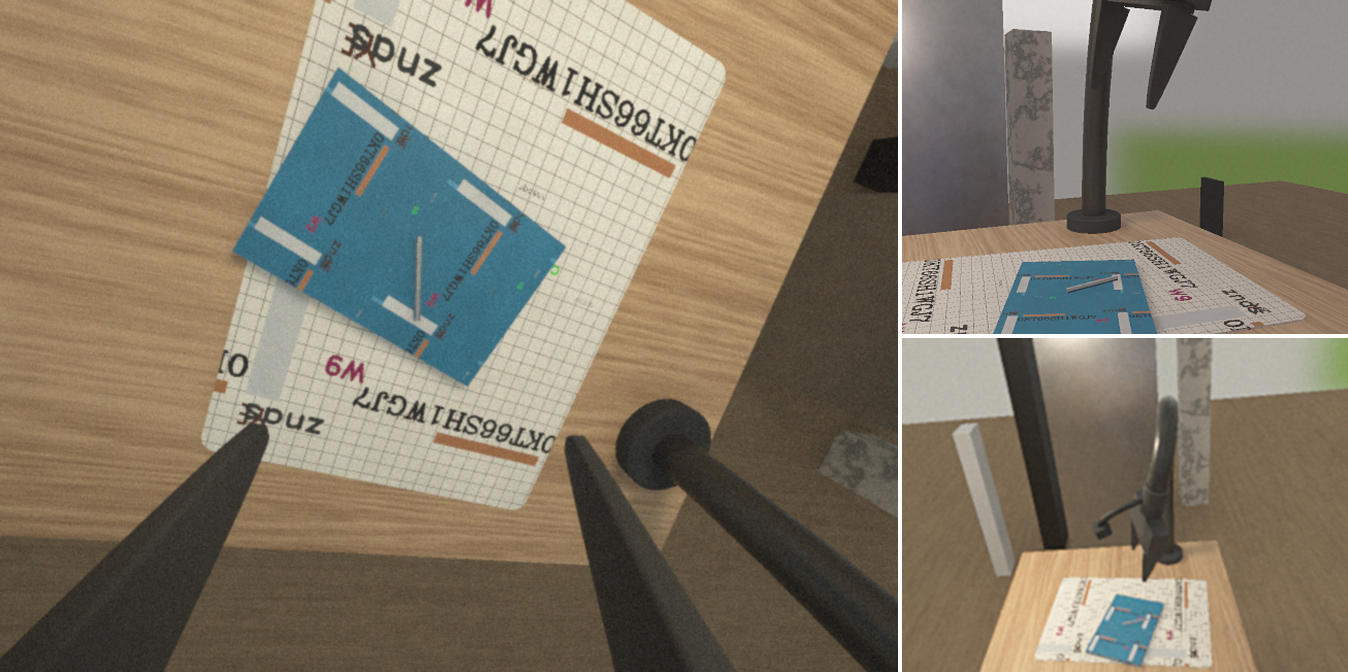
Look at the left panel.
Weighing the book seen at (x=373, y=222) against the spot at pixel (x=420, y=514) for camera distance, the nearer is the book seen at (x=373, y=222).
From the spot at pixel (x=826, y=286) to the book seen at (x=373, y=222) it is 53.7 inches.
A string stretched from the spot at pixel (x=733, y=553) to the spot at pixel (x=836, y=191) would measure 56.7 inches.
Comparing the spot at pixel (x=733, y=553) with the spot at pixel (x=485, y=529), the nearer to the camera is the spot at pixel (x=485, y=529).
